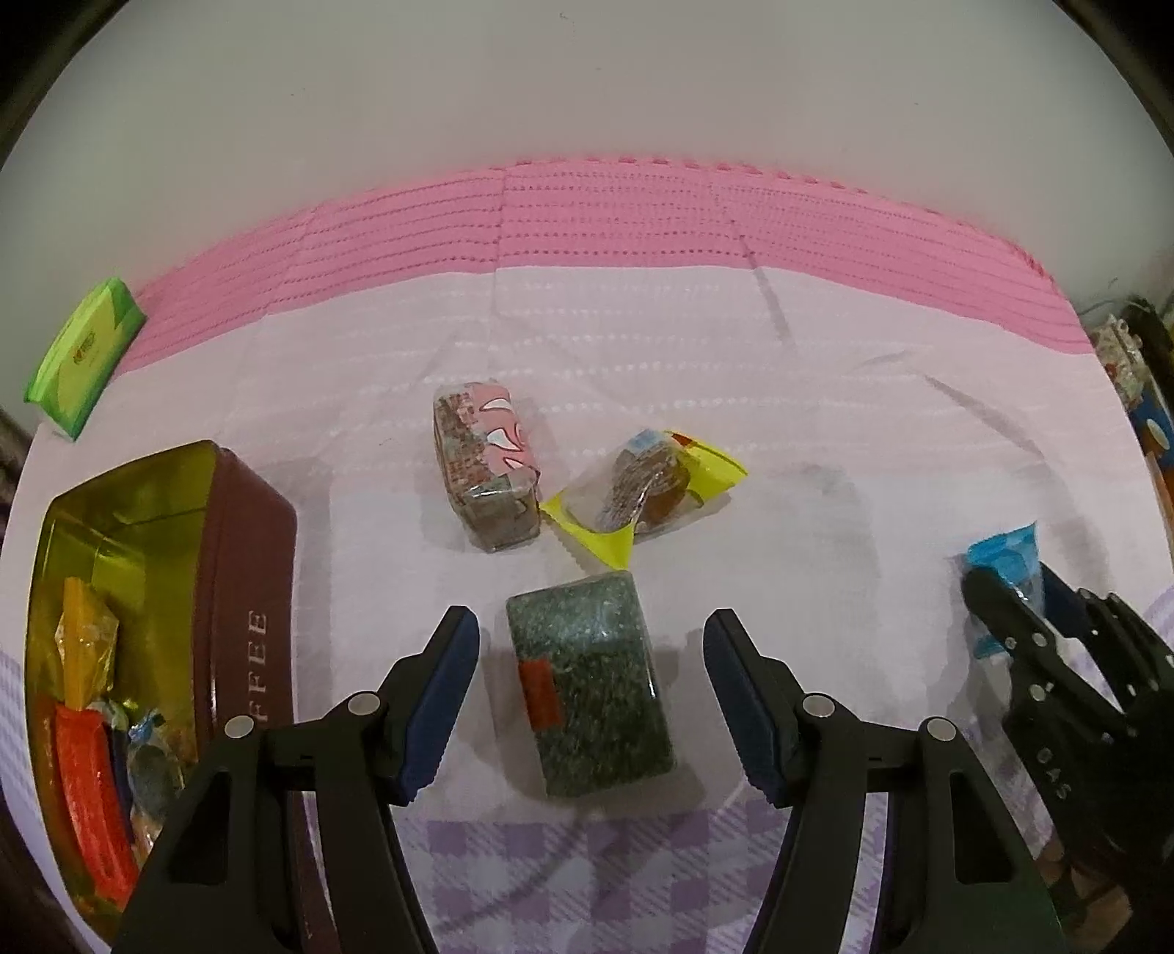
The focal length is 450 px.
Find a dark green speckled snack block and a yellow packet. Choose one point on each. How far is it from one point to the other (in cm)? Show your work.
Dark green speckled snack block: pixel (605, 733), depth ≈ 10.3 cm
Yellow packet: pixel (662, 475), depth ≈ 13.5 cm
Offset in the image plane ≈ 6.9 cm
Depth offset = 13.5 - 10.3 = 3.2 cm
Distance = sqrt(offset in the image plane^2 + depth offset^2) = sqrt(6.9^2 + 3.2^2) = 7.6 cm
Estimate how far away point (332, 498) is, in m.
0.159
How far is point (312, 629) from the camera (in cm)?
13.7
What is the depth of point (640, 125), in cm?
24.8
